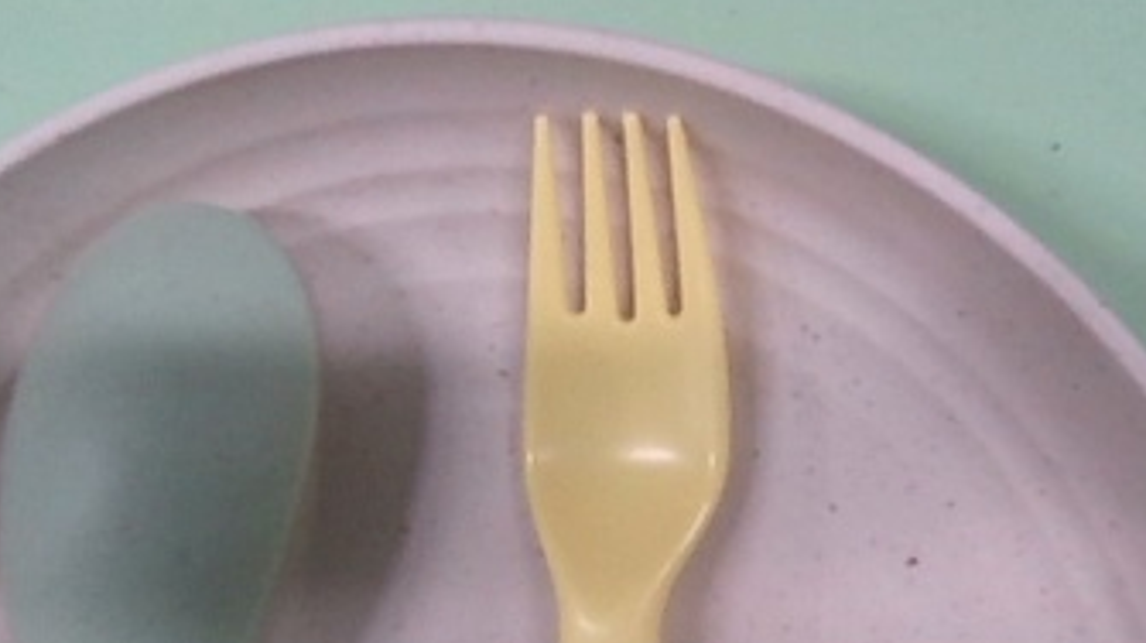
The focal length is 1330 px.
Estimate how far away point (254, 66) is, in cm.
14.4
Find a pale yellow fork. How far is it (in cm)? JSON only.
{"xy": [624, 446], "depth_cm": 15.5}
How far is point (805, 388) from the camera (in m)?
0.164
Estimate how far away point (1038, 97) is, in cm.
16.4
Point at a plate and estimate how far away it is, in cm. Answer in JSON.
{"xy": [1041, 572], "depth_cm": 16.1}
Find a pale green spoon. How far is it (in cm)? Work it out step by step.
Location: (152, 470)
Edge pixels: (2, 573), (263, 629)
Size in the image = √((263 − 2)² + (629 − 573)²) = 267 px
Real size ≈ 2.9 cm
Distance = focal length × real size ÷ size in the image = 1330 × 2.9 ÷ 267 = 14.4 cm
